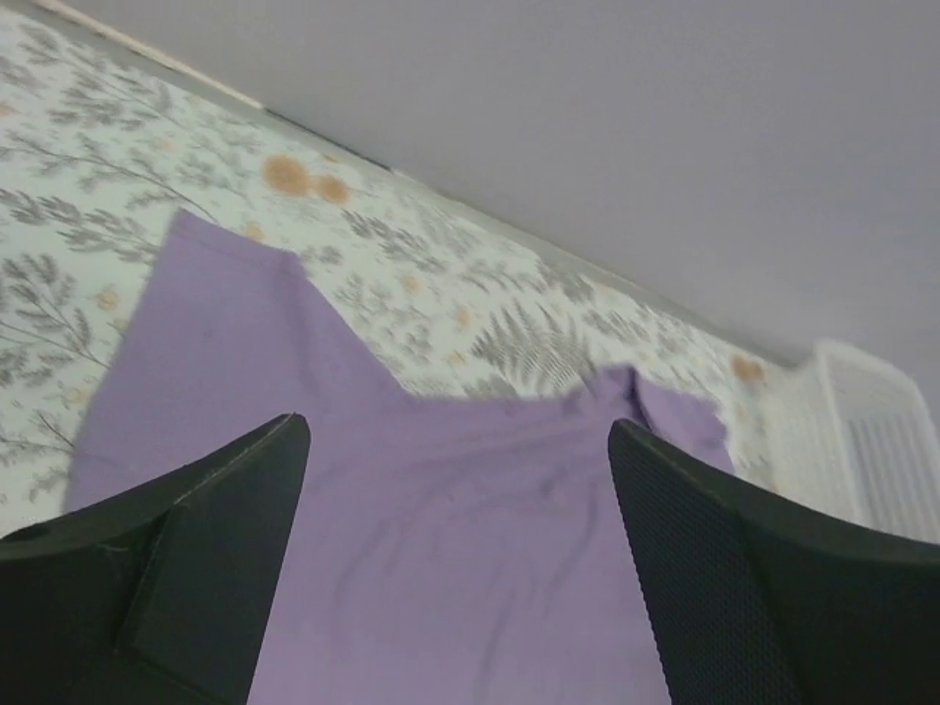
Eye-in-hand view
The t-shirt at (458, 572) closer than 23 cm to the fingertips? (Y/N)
N
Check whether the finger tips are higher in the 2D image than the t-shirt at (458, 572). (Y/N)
Y
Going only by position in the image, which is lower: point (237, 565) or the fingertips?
point (237, 565)
